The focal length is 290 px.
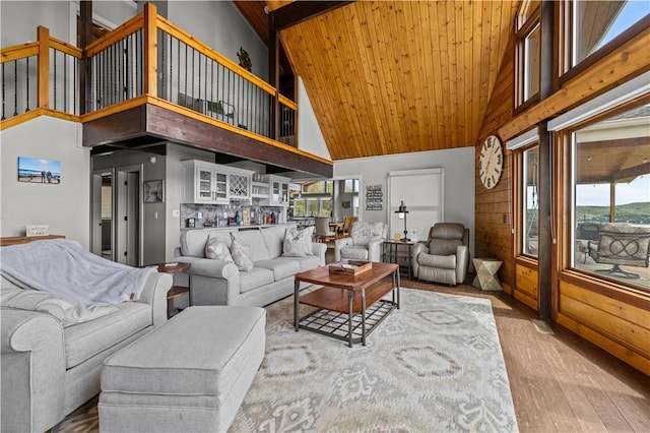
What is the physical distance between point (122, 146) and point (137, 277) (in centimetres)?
269

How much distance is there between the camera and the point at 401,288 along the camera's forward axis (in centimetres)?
424

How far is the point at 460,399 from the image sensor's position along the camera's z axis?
5.72 feet

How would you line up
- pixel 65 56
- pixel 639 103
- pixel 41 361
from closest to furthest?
pixel 41 361
pixel 639 103
pixel 65 56

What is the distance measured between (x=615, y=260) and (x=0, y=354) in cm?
423

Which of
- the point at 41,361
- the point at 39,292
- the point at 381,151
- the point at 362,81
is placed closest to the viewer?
the point at 41,361

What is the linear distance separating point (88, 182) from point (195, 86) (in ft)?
8.51

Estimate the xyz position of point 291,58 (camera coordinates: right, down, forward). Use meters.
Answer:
(-0.62, -2.98, 5.43)

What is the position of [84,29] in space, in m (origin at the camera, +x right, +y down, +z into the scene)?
(-3.03, -2.35, 3.62)

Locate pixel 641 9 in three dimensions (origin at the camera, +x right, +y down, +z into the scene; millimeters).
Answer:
(2396, -1565, 2178)

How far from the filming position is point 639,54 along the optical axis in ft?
6.68

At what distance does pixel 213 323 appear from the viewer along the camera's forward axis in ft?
5.93

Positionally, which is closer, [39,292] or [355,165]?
[39,292]

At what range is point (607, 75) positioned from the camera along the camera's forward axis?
2.27 metres

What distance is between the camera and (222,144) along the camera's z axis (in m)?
3.67

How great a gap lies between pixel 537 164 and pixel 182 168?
4.99 m

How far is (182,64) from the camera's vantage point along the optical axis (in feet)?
16.6

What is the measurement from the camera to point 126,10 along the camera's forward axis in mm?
4977

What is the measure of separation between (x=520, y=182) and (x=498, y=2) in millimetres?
2397

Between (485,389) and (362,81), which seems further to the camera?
(362,81)

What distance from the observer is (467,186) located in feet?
18.7

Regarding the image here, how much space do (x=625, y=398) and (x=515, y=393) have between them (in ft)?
2.23

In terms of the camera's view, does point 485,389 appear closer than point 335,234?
Yes
